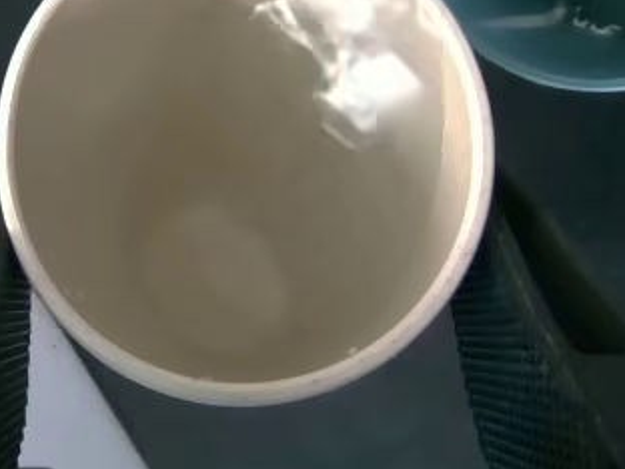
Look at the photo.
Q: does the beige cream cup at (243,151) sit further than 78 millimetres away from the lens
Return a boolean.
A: true
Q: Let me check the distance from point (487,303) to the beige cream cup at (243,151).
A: ~58 millimetres
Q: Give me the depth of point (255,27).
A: ~117 millimetres
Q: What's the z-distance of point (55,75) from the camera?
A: ~95 millimetres
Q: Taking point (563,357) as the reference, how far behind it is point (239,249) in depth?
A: ~54 millimetres
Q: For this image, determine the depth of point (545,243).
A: ~103 millimetres
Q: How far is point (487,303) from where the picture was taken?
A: ~103 millimetres
